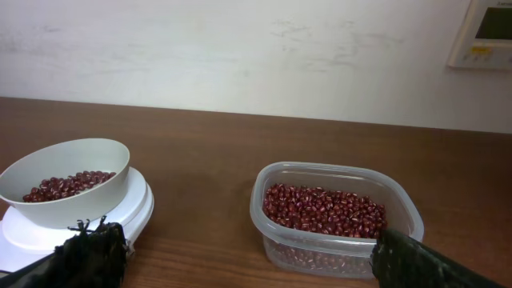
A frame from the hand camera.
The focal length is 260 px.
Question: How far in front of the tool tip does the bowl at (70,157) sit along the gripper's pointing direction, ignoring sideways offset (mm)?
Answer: 209mm

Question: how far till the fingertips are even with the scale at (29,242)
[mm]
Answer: 116mm

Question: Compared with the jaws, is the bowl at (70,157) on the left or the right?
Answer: left

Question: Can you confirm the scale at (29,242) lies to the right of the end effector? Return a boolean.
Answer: false

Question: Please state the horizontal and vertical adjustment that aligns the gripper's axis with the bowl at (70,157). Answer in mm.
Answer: left 229mm and down 76mm

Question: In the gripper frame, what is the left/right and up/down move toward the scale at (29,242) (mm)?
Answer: left 221mm and down 122mm

